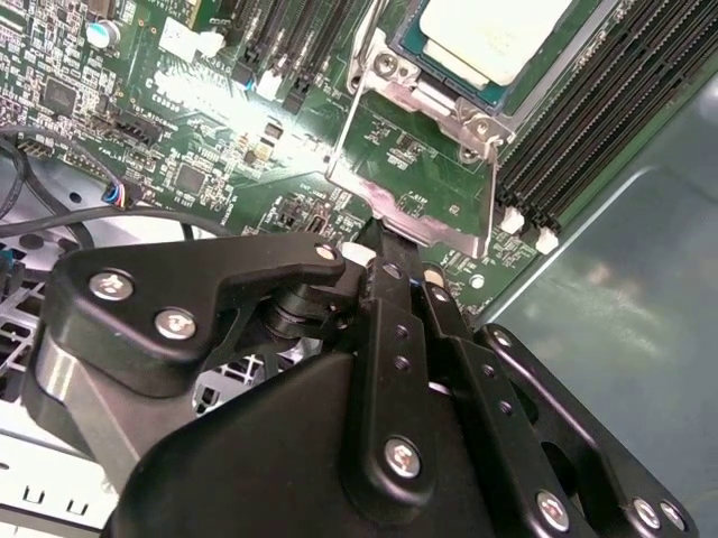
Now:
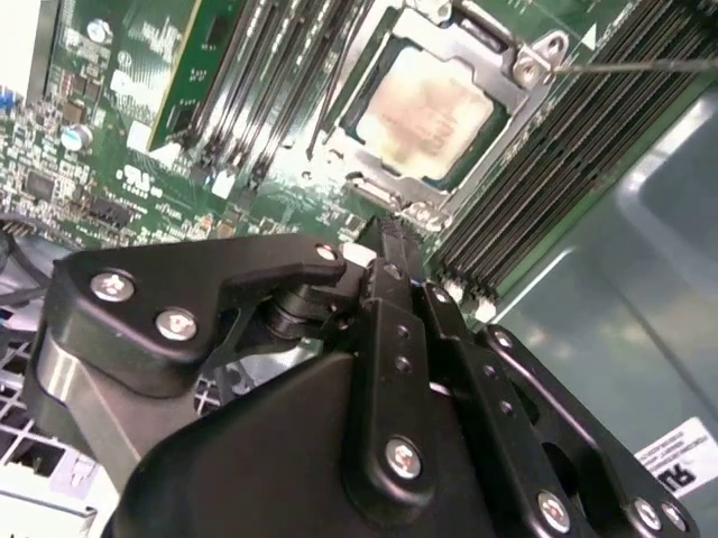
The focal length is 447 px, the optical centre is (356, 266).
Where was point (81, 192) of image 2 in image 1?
[105, 104]
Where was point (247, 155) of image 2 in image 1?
[294, 56]
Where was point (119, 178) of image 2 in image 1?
[149, 88]
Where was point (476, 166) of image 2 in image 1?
[544, 73]
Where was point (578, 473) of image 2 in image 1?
on the gripper
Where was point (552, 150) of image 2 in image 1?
[632, 51]
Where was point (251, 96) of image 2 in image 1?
out of view
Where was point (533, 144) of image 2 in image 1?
[611, 43]
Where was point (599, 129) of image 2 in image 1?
[688, 24]
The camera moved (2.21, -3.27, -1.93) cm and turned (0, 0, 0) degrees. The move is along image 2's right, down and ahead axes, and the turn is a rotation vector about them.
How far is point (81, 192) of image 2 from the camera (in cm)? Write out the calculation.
Same point in image 1: (105, 104)
Lens distortion: small
Corrected for the turn = (105, 104) rotated by (0, 0, 0) degrees = (105, 104)
Disparity in y = 104 - 192 = -88 px
Pixels from centre = 104 - 266 = -162 px
Depth = (focal length · move down - pixels from centre · move ahead) / disparity = (447 · (-3.27) - (-162) · (-1.93)) / (-88) = (-1461.69 - 312.66) / (-88) = -1774.35 / (-88) = 20.2 cm
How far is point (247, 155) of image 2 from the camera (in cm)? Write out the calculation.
Same point in image 1: (294, 56)
Lens distortion: small
Corrected for the turn = (294, 56) rotated by (0, 0, 0) degrees = (294, 56)
Disparity in y = 56 - 155 = -99 px
Pixels from centre = 56 - 266 = -210 px
Depth = (focal length · move down - pixels from centre · move ahead) / disparity = (447 · (-3.27) - (-210) · (-1.93)) / (-99) = (-1461.69 - 405.3) / (-99) = -1866.99 / (-99) = 18.9 cm
